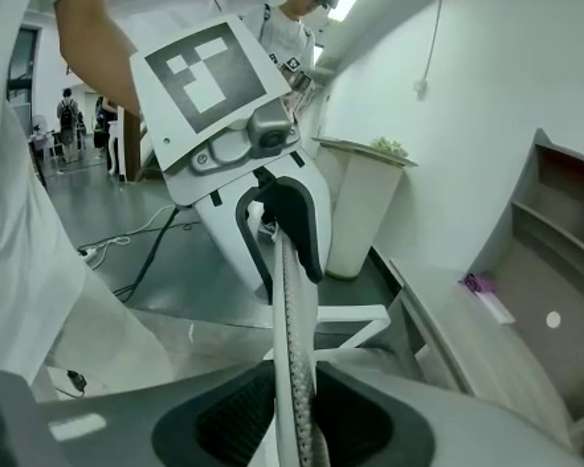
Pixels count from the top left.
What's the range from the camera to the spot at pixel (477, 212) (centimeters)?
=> It's about 69.2 cm away.
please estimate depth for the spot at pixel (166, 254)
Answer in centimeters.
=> It's 113.1 cm away.
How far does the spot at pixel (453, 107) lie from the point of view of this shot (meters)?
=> Around 0.856 m.
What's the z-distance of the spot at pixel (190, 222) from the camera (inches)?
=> It's 59.5 in away.
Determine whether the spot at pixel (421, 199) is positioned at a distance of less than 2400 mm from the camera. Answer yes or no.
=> Yes
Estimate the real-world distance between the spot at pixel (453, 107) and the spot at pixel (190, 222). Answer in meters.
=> About 1.911 m apart.
